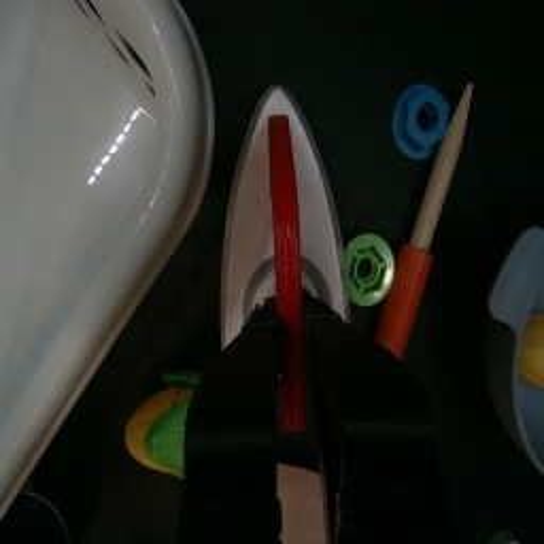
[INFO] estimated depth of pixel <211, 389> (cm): 7.9
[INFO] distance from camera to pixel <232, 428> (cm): 7.1
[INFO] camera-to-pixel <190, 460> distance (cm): 7.0
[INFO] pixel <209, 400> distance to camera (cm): 7.5
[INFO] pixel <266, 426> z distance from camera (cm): 7.1
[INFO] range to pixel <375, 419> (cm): 7.1
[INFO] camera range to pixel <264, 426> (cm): 7.1
